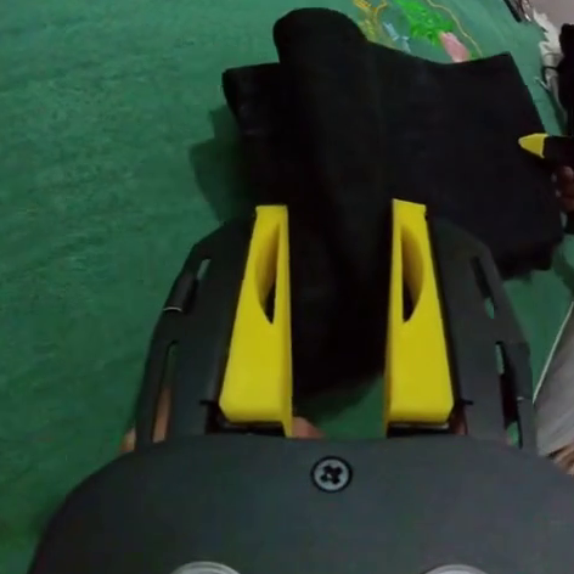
depth at the surface at (170, 52) = 0.164m
depth reading for the surface at (567, 147) = 0.244m
depth to the surface at (176, 190) = 0.162m
